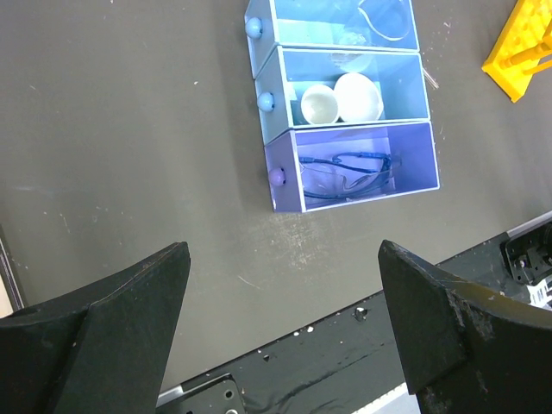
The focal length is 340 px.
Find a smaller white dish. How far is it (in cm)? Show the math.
Position in the image: (319, 101)
Endpoints: (301, 104), (337, 104)
Span in the image = 337 - 301 = 36 px
Real span ~ 3.9 cm
Distance from the camera = focal length * real span / span in the image = 340 * 3.9 / 36 = 36.8 cm
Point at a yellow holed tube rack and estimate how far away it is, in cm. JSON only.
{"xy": [523, 40], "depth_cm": 50.9}
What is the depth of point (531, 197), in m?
0.518
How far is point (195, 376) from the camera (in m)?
0.333
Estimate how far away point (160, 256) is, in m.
0.123
